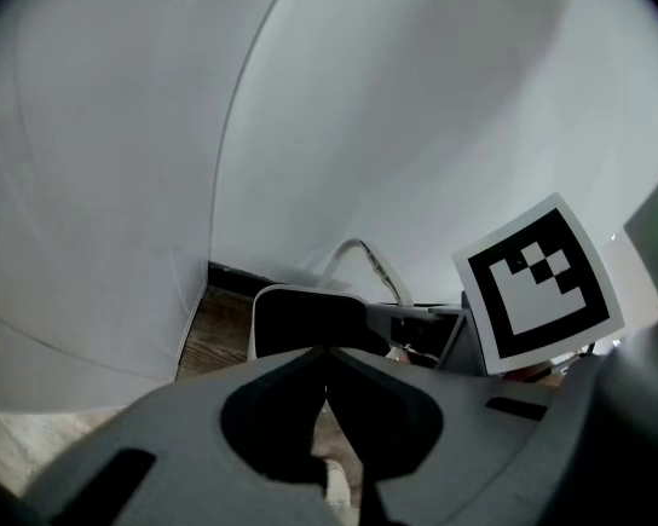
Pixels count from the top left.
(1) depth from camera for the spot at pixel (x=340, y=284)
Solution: I'd say 42.5 centimetres.
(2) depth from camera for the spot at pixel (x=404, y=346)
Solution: I'd say 13.6 centimetres.
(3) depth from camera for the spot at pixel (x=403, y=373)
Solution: I'd say 7.3 centimetres.
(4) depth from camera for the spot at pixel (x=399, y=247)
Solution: I'd say 33.0 centimetres.
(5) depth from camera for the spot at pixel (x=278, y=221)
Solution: I'd say 28.2 centimetres.
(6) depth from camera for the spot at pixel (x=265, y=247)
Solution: I'd say 32.5 centimetres.
